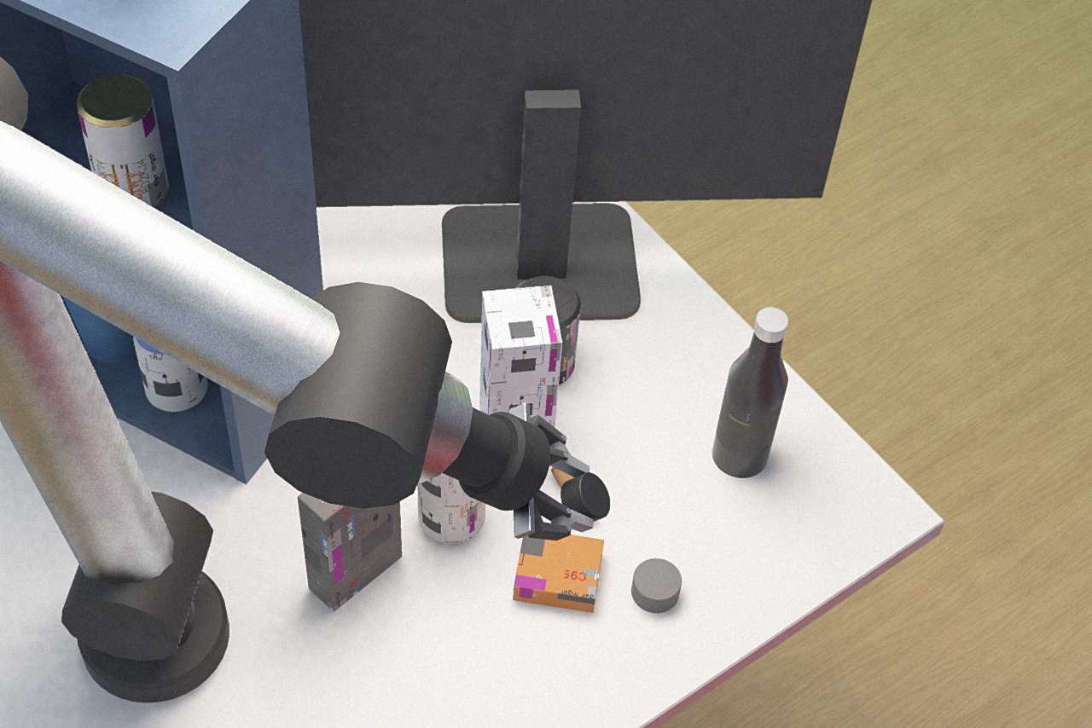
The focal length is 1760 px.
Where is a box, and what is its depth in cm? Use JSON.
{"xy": [519, 351], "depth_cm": 169.5}
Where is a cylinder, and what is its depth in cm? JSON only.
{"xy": [656, 586], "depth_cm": 173.4}
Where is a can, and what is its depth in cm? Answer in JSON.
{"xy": [124, 135], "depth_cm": 155.0}
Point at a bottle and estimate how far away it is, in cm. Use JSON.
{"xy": [752, 400], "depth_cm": 173.7}
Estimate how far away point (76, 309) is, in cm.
180.1
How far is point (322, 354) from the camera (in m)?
1.184
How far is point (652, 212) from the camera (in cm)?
330.0
